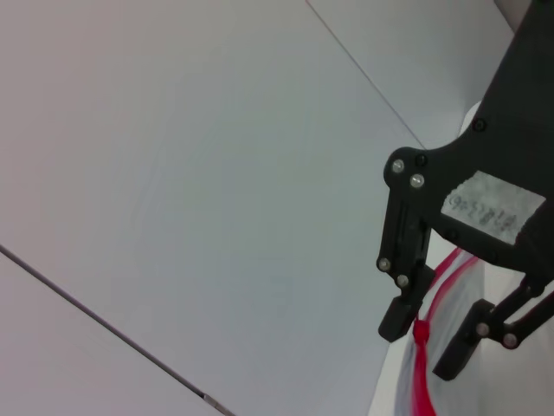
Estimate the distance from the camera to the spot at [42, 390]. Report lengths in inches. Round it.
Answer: 13
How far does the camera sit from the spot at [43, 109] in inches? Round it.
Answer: 14
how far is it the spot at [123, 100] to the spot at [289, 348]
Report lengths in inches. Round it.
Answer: 10
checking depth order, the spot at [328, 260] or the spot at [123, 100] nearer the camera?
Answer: spot at [123, 100]
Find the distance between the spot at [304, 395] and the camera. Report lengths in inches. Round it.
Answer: 18
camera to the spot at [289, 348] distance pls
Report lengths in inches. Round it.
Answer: 18
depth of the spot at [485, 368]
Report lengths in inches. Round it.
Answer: 17
